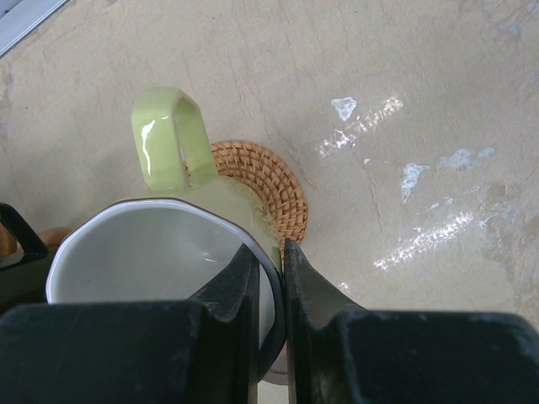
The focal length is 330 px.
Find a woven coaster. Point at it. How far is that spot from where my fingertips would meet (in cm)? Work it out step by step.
Where the fingertips would meet: at (273, 247), depth: about 14.9 cm
Woven coaster: at (246, 162), depth: about 24.3 cm
Forward = object depth - fingertip depth = 24.3 - 14.9 = 9.4 cm
Right of the fingertips: about -2.1 cm
Down from the fingertips: about -5.1 cm
Straight-line distance = sqrt(forward^2 + right^2 + down^2) = sqrt(9.4^2 + (-2.1)^2 + (-5.1)^2) = 10.9 cm
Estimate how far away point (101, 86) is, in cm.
24.9
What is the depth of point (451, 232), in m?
0.244
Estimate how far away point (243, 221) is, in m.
0.122
